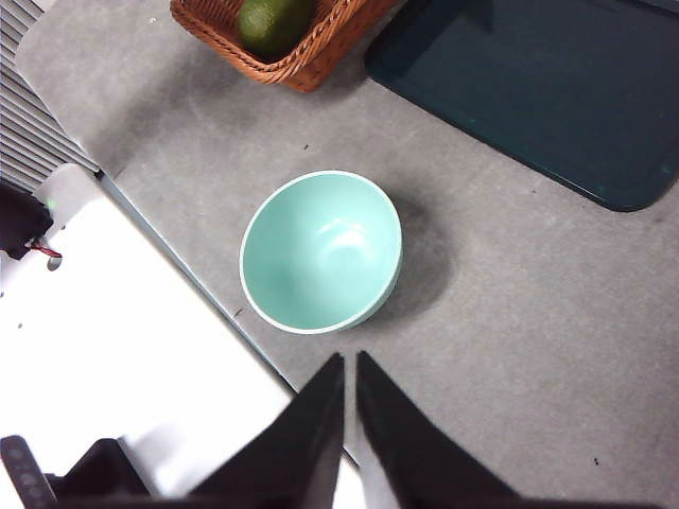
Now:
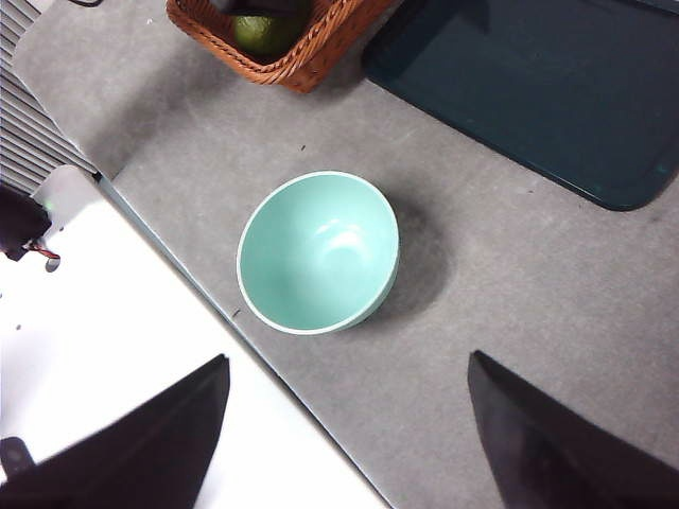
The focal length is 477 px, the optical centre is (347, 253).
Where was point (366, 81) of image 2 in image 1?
[369, 80]
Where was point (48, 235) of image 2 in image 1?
[50, 234]
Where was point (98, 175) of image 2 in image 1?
[100, 174]
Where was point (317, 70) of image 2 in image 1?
[321, 69]
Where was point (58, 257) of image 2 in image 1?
[60, 255]
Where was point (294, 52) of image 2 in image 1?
[298, 51]
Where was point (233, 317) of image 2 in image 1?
[235, 316]
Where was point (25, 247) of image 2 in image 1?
[27, 246]
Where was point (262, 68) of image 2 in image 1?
[265, 67]
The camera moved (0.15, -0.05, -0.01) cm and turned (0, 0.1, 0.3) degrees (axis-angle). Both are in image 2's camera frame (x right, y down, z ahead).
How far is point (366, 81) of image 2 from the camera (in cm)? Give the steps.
In image 1: (369, 80)
Lens distortion: small
With the camera's turn undone = (369, 80) rotated by (0, -0.1, -0.3) degrees = (367, 80)
Parallax in x = 367 - 366 = 1 px, too small to triangulate
Estimated depth ≈ 43.5 cm
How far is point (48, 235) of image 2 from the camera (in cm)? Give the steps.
In image 1: (50, 234)
Lens distortion: small
With the camera's turn undone = (50, 234) rotated by (0, -0.1, -0.3) degrees = (49, 236)
Parallax in x = 49 - 48 = 1 px, too small to triangulate
Estimated depth ≈ 50.6 cm
